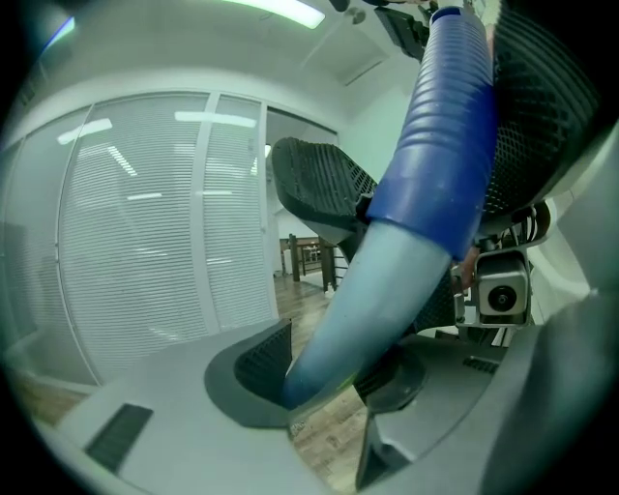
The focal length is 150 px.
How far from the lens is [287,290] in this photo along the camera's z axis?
3.651 meters

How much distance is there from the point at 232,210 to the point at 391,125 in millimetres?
1647

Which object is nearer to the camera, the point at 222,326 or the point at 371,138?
the point at 222,326

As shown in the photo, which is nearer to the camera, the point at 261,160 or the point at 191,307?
the point at 191,307

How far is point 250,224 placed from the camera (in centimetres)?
107.3

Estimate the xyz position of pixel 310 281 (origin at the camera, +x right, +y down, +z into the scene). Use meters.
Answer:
(-0.027, 0.997, 4.173)

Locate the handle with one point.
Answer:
[426, 165]

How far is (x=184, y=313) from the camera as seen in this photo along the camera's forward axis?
30.51 inches

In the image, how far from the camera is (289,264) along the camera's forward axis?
190.03 inches

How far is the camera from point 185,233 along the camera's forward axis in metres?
0.809

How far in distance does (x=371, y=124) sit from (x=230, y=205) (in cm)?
162.8

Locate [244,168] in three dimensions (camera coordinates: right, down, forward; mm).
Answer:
(-541, -633, 1027)

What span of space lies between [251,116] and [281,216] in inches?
142.73

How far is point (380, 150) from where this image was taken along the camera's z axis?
1.234 meters

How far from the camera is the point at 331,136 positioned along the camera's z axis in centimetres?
165.9

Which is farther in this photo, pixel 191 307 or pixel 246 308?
pixel 246 308

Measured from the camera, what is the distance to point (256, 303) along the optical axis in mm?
1081

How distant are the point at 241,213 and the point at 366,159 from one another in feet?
4.478
